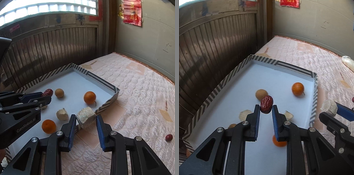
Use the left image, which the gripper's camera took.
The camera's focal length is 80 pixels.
Question: Range to the quilted bed at pixel (136,94)?
Answer: 9.9 inches

Question: Would the surface at (13,96) be farther from the viewpoint than the surface at (67,41)?
Answer: nope

Question: What depth does the camera see the surface at (38,32) at?
Answer: 10.4 inches

Question: What distance is the surface at (26,49) from the camera at?
Answer: 10.7 inches

Question: Depth of the surface at (138,44) from the viewer?
Answer: 22.0 inches

Question: nearer the camera? the surface at (107,116) or the surface at (47,140)
Answer: the surface at (47,140)

Question: how far is it the surface at (47,140) to the quilted bed at pixel (136,94)
Answer: 10.9 inches

